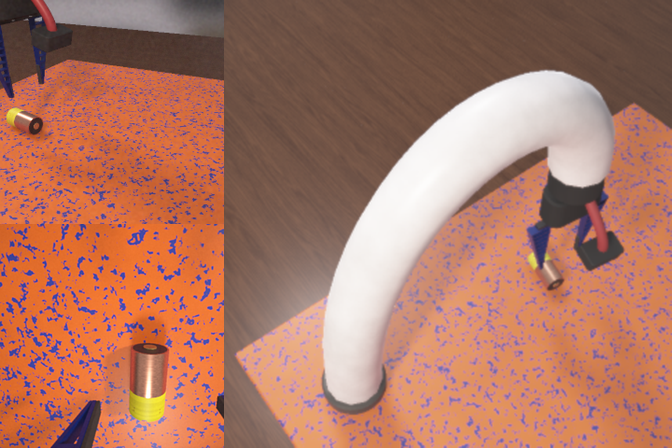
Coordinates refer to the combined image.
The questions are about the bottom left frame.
For this image, determine the depth of the battery. Answer: 136 millimetres.
For this frame, decide whether the end effector is aligned with the battery to within 25 millimetres. Answer: Yes.
